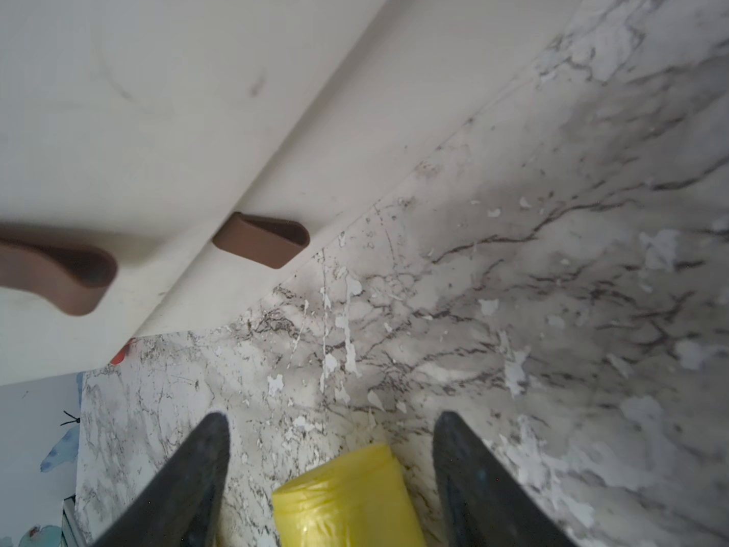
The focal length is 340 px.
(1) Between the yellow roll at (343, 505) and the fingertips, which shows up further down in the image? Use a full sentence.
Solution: In the image, the yellow roll at (343, 505) appears further down.
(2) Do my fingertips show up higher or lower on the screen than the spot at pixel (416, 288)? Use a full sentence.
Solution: The fingertips are lower in the picture.
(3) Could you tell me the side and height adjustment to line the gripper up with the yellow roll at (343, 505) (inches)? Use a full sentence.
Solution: In the wrist camera view, aligning the jaws with the yellow roll at (343, 505) takes a move of 0.3 inches right and 1.6 inches down.
